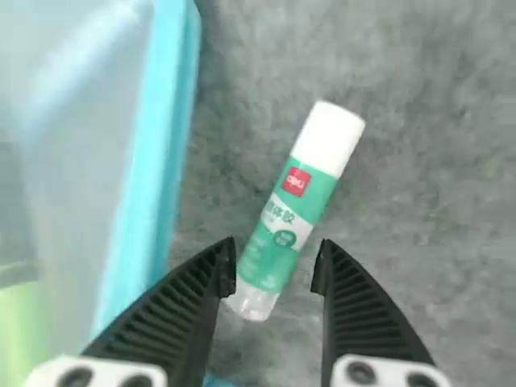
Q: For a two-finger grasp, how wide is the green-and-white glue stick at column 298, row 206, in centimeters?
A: Approx. 2.0 centimeters
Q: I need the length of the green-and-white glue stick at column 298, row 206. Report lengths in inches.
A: Approx. 3.3 inches
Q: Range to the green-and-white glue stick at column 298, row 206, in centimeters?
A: Approx. 12.9 centimeters
